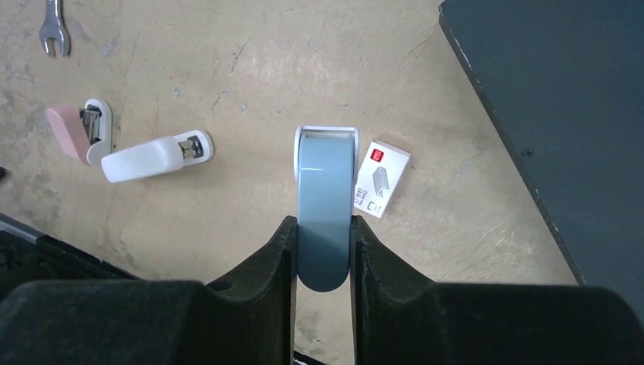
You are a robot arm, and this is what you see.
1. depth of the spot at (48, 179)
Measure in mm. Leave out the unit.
390
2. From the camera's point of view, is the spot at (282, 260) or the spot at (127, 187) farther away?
spot at (127, 187)
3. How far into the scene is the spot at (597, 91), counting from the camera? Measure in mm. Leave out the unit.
173
